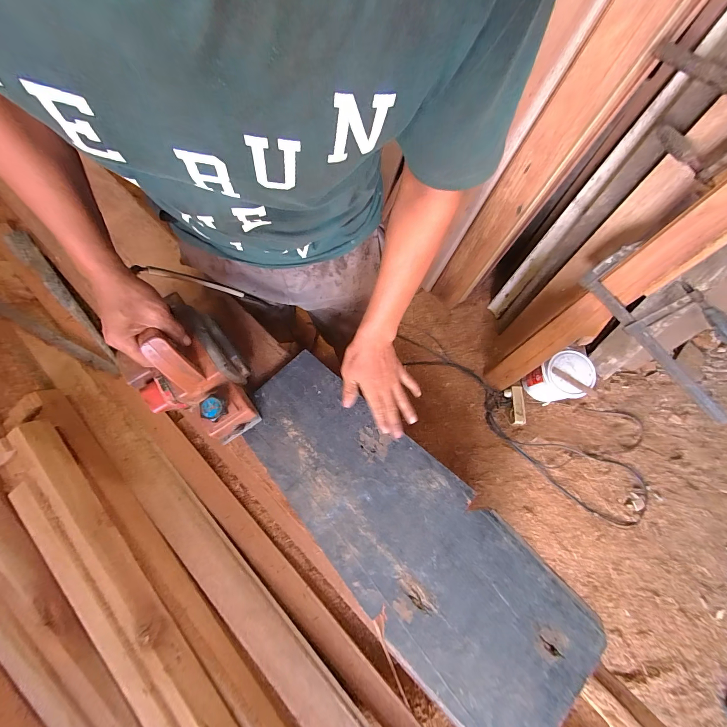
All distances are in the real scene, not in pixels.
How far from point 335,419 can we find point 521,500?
39.86 inches

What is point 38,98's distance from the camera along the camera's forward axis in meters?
0.207

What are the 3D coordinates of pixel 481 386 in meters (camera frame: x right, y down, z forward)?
(0.514, 0.101, 1.344)

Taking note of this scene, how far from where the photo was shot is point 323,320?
0.769 m

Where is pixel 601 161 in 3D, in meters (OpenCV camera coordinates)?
(0.791, -0.670, 1.023)

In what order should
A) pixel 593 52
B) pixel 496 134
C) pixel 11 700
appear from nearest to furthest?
pixel 496 134, pixel 11 700, pixel 593 52

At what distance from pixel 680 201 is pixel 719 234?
174 millimetres

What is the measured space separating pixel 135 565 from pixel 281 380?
1.291ft

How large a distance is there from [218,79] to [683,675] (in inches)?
75.89

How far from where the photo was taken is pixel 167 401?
458mm

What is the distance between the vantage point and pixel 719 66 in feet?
2.253

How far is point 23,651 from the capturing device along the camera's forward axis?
0.471 metres

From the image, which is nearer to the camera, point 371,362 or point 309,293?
point 371,362

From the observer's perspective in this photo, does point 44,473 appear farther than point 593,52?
No

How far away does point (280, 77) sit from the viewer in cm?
18.5

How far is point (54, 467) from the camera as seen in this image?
0.522 metres

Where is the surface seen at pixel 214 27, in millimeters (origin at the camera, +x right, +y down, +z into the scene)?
(-77, -174, 160)

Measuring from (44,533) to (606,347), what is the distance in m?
1.802

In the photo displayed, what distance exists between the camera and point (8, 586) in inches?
18.93

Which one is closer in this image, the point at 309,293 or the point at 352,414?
the point at 352,414

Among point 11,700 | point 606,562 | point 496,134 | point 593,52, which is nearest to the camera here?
point 496,134

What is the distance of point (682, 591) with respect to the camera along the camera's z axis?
1154 millimetres

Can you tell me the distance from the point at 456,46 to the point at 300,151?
0.396 feet
